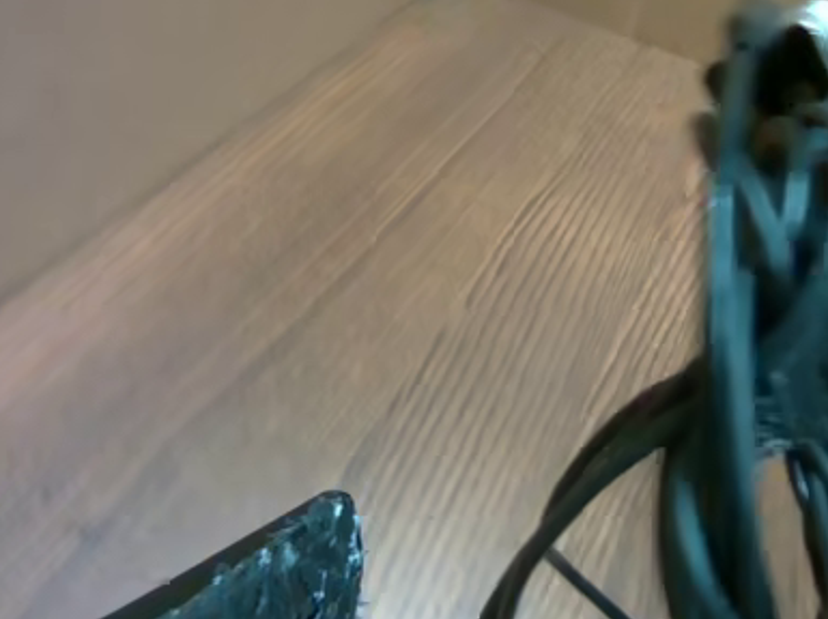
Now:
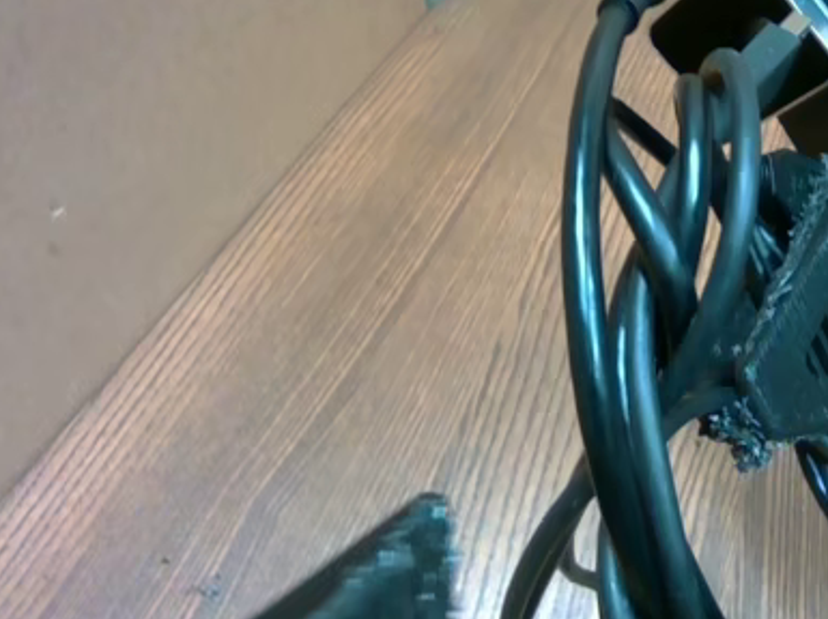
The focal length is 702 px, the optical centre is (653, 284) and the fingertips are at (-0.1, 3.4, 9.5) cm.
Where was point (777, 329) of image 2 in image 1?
[800, 345]
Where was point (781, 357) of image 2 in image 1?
[802, 369]
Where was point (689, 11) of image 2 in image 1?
[769, 64]
